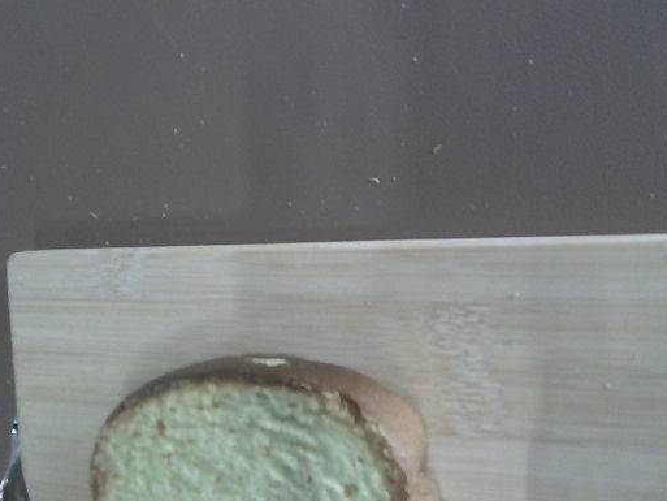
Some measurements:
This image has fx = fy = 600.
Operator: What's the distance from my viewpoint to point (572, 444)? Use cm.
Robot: 16.0 centimeters
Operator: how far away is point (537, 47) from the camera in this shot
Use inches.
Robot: 6.7 inches
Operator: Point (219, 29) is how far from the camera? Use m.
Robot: 0.204 meters
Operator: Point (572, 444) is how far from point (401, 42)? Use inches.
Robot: 5.0 inches
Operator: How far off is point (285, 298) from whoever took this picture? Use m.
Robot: 0.186 meters
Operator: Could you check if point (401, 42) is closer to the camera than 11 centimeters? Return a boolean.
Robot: False
